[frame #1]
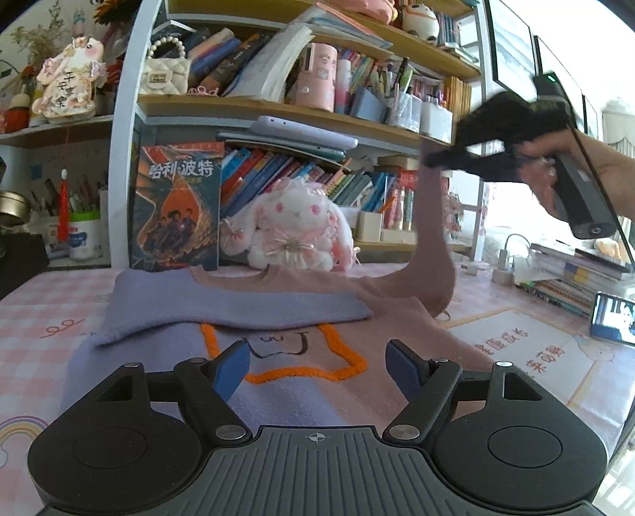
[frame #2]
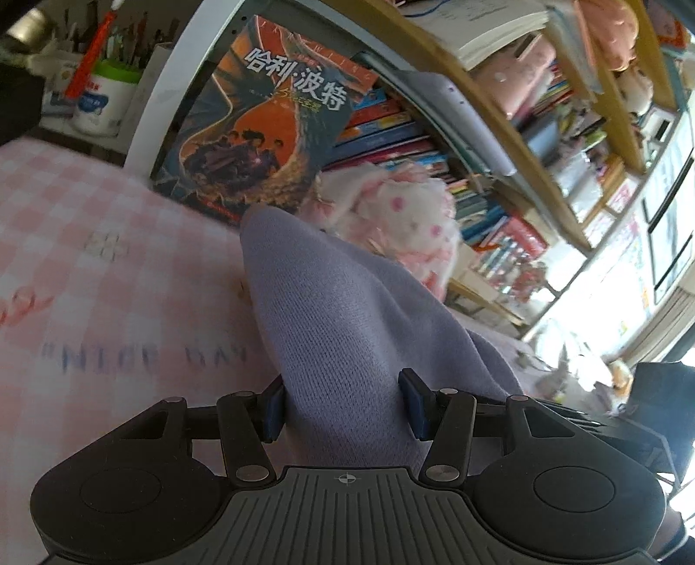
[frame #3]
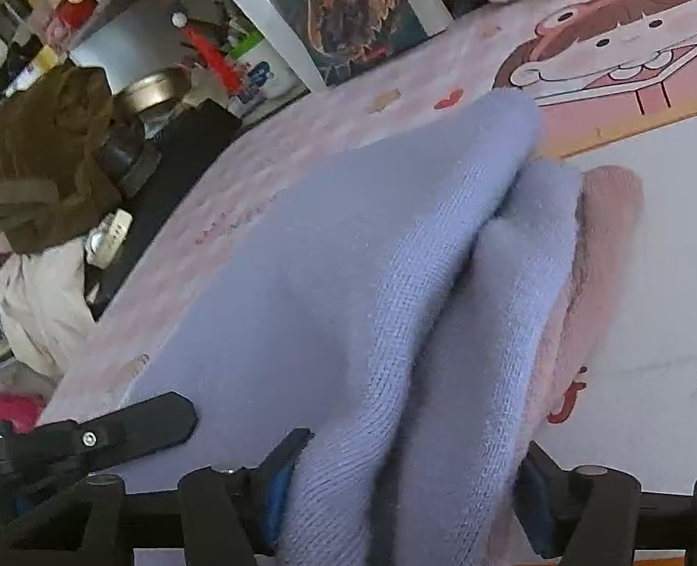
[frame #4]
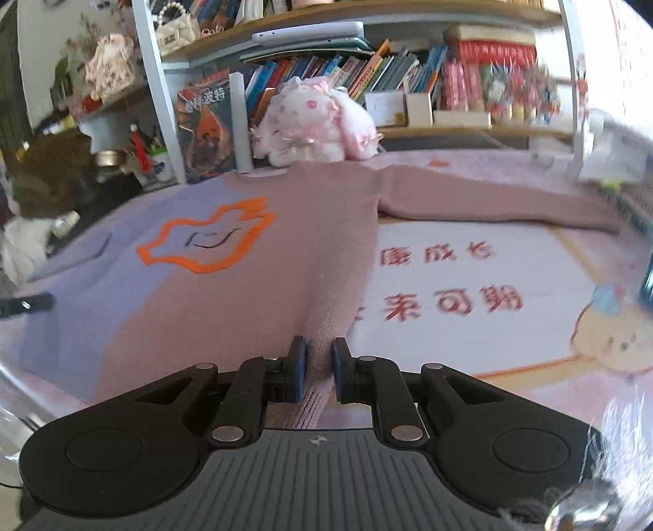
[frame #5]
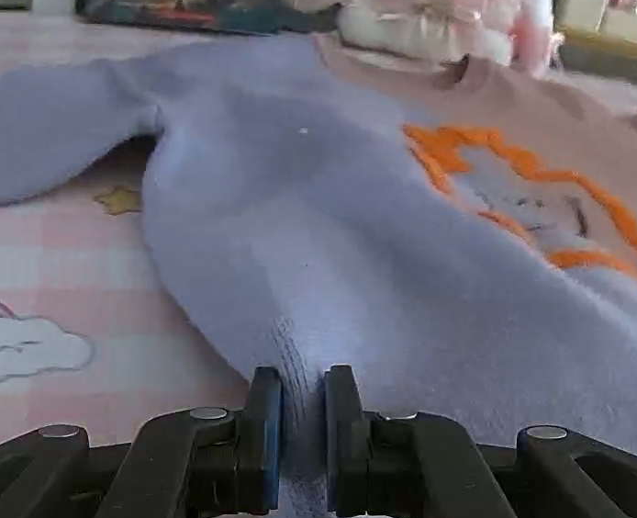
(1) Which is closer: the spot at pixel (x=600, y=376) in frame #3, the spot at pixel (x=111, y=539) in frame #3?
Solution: the spot at pixel (x=111, y=539) in frame #3
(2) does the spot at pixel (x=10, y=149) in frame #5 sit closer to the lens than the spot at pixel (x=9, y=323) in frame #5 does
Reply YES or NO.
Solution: NO
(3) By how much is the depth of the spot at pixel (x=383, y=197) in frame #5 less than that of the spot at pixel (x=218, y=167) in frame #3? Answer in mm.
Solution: 484 millimeters
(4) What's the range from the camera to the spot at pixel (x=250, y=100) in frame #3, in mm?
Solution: 793 millimeters
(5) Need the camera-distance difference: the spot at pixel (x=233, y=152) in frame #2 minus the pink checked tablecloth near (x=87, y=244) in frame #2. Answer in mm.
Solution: 116 millimeters
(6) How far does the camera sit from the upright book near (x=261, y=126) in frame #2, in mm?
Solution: 299 millimeters
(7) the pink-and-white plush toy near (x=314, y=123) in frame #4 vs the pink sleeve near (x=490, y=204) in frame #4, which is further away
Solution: the pink-and-white plush toy
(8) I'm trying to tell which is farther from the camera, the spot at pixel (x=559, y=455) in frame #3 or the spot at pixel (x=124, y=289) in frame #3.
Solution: the spot at pixel (x=124, y=289) in frame #3
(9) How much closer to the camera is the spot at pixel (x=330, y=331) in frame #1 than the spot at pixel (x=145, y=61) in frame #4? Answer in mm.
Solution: 196 millimeters
